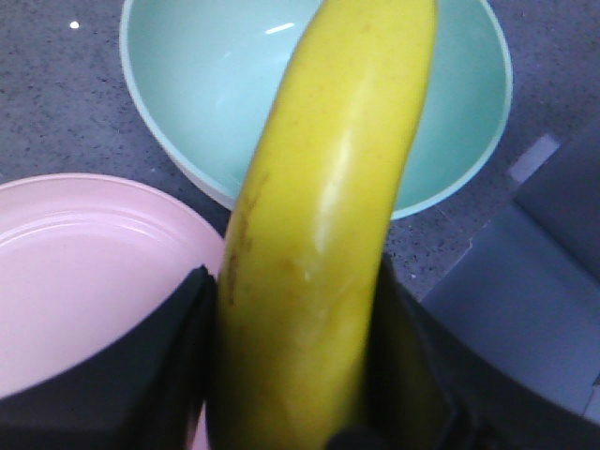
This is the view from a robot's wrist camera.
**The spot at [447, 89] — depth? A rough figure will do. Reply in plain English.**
Somewhere near 27 cm.

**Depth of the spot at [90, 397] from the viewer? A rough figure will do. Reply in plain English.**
Somewhere near 7 cm.

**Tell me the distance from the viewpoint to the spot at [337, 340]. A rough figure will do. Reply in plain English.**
Depth: 10 cm.

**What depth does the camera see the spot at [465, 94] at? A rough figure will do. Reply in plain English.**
About 26 cm.

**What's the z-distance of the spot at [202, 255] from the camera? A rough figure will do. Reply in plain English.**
26 cm or so.

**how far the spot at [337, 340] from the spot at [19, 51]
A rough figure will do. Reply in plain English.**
I'd say 31 cm.

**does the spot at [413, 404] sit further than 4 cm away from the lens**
Yep.

